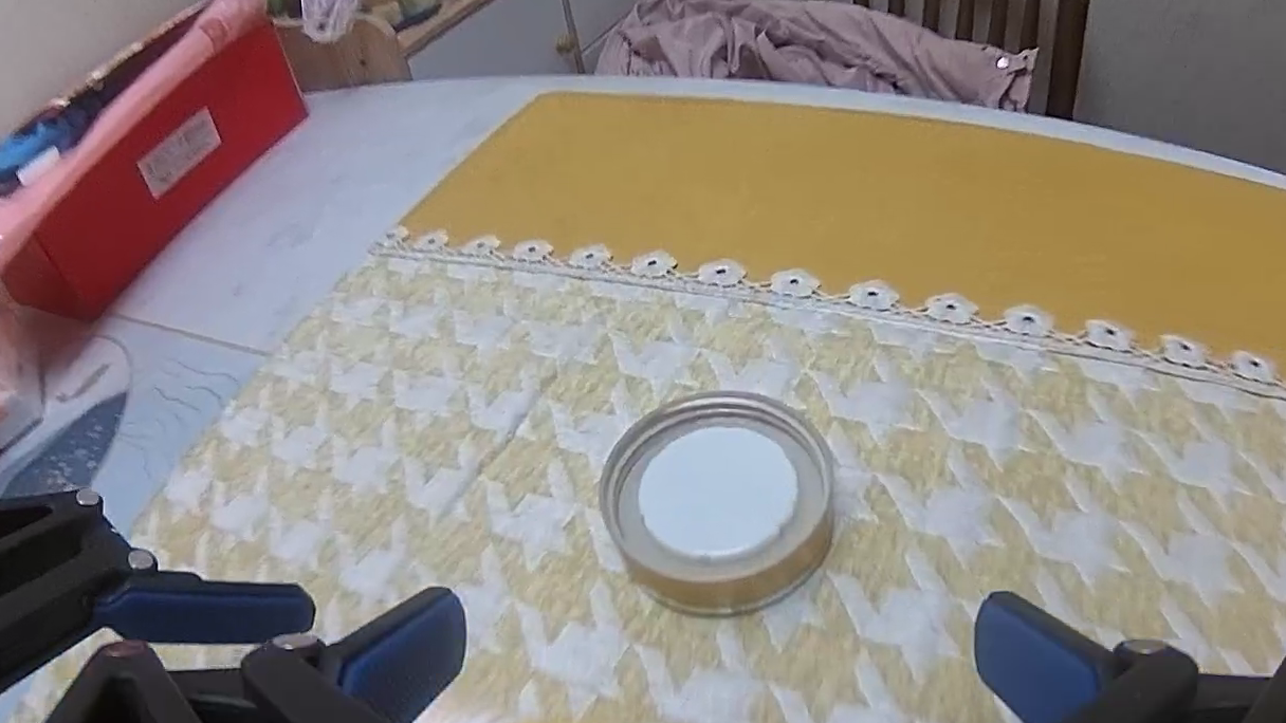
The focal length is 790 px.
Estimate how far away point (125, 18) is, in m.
0.54
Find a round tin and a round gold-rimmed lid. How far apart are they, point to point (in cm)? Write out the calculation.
Round tin: pixel (737, 581), depth ≈ 23.6 cm
Round gold-rimmed lid: pixel (719, 486), depth ≈ 25.7 cm
Gap in the image plane ≈ 2.8 cm
Depth gap = 25.7 - 23.6 = 2.1 cm
Straight-line distance = √(gap in the image plane² + depth gap²) = √(2.8² + 2.1²) = 3.5 cm
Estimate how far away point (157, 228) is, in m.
0.48
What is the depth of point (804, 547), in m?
0.24
